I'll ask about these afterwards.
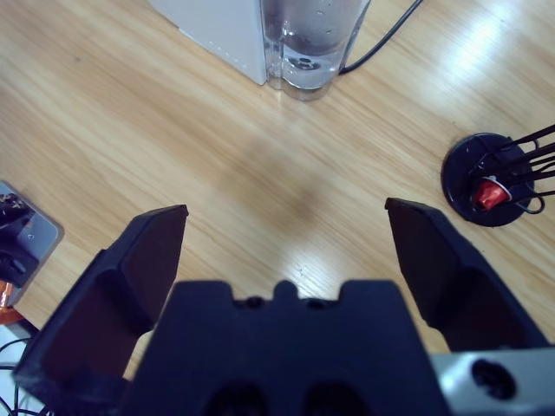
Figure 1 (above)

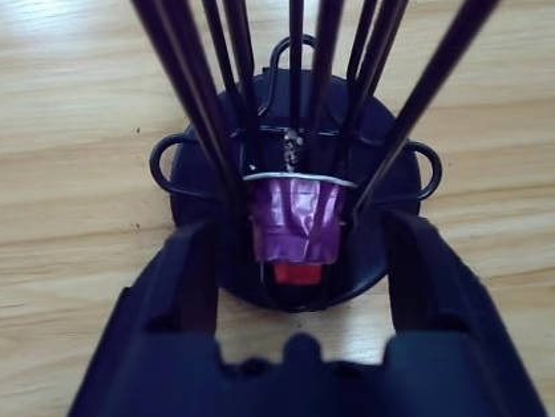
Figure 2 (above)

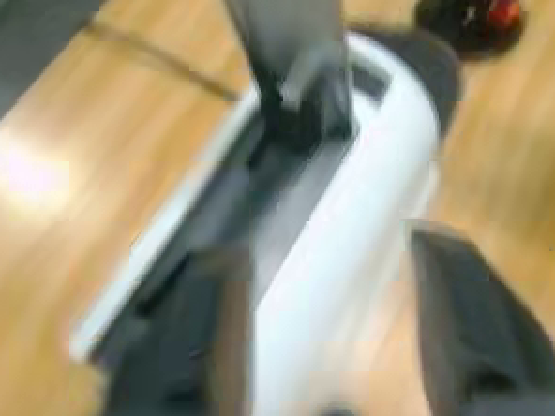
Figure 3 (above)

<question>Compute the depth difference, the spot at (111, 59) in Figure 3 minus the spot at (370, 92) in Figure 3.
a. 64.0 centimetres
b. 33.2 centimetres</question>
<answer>b</answer>
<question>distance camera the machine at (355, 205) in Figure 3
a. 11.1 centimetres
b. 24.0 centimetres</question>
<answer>b</answer>
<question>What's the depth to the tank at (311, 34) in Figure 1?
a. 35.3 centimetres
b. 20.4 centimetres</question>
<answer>b</answer>
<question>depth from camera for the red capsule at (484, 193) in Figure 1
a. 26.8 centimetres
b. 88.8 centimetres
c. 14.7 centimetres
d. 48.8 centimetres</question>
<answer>a</answer>
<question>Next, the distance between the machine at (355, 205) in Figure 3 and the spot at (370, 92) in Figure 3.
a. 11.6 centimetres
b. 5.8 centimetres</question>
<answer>b</answer>
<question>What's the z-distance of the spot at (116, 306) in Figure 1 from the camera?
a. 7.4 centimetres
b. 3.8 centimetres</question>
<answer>a</answer>
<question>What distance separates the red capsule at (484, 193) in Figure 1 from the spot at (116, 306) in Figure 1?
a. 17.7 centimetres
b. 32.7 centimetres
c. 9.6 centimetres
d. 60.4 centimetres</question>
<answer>b</answer>
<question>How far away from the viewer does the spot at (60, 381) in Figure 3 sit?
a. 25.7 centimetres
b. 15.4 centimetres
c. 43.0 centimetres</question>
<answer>c</answer>
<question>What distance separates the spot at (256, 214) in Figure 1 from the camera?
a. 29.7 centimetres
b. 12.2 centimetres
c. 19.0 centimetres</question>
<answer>a</answer>
